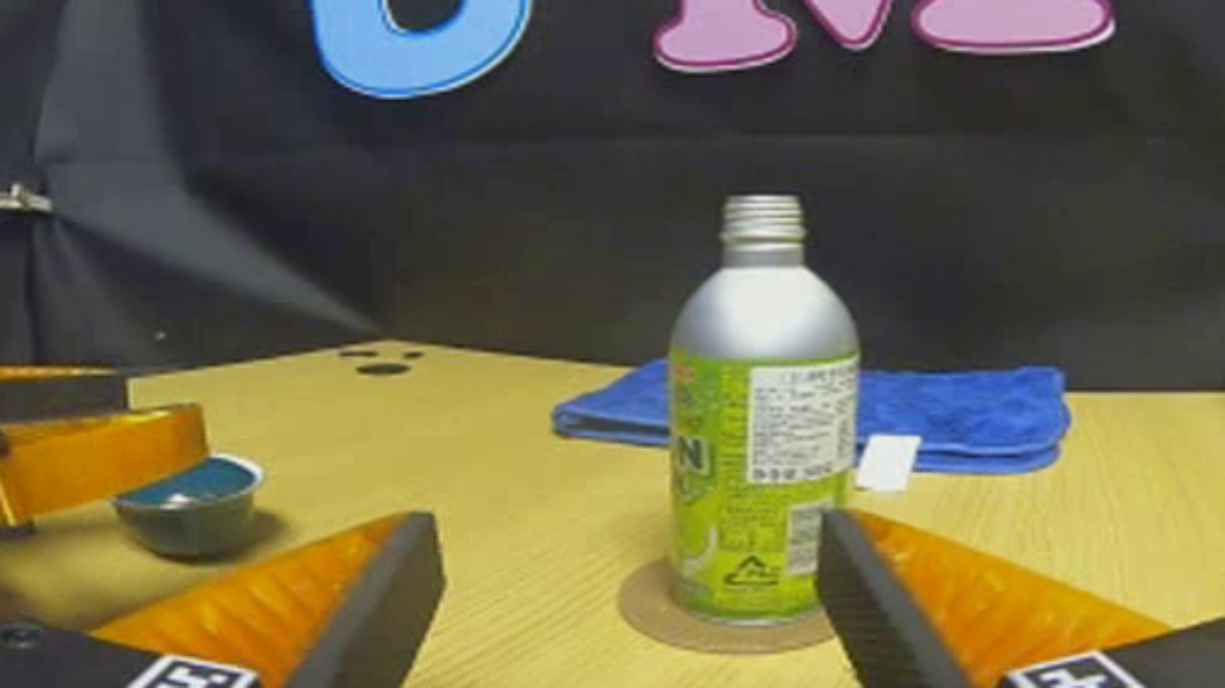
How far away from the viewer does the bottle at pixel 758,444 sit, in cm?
Approximately 23 centimetres.
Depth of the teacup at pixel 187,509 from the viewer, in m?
Approximately 0.27 metres.
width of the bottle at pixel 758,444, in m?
Approximately 0.06 metres.
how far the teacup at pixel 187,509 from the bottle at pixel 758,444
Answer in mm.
Approximately 252 millimetres.
